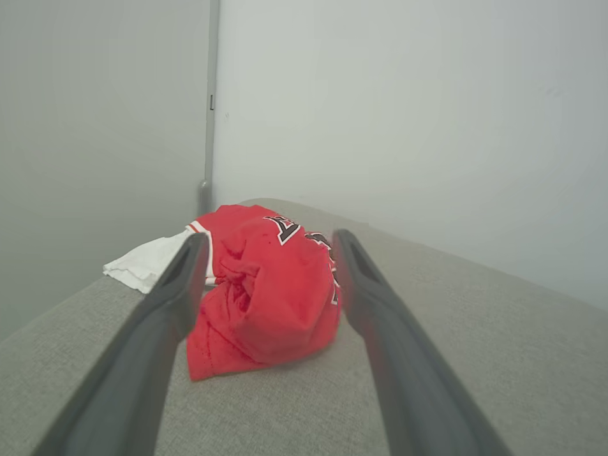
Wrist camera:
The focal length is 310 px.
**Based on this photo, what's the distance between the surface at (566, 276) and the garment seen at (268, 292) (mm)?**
637 millimetres

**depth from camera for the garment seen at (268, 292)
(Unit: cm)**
22.7 centimetres

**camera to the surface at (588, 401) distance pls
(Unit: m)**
0.271 metres

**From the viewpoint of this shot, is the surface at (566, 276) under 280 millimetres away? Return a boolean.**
False

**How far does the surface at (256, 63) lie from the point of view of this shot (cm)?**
68.8 centimetres

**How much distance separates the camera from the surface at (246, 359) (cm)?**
24.7 centimetres

